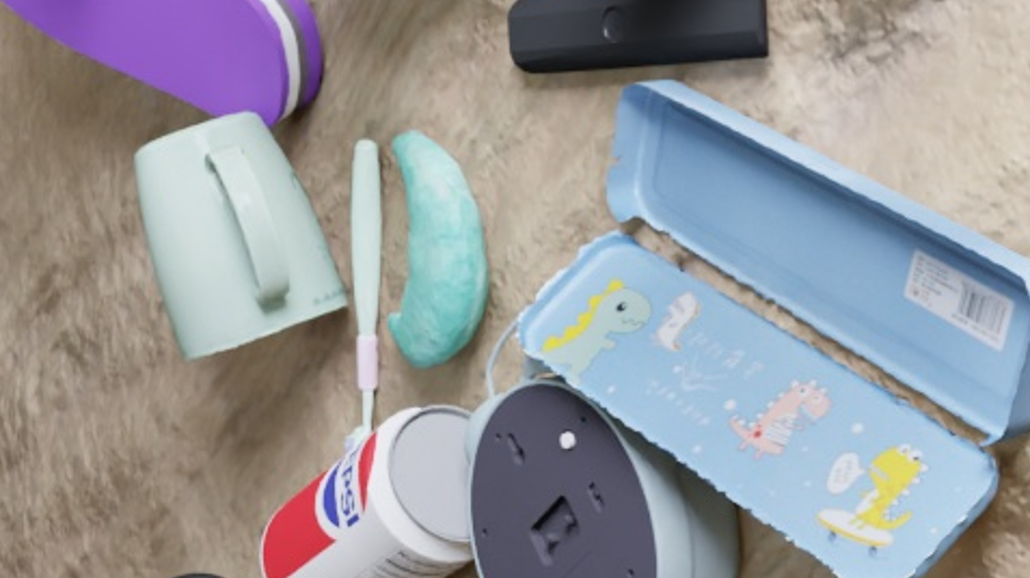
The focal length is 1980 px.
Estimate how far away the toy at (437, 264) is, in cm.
87.1
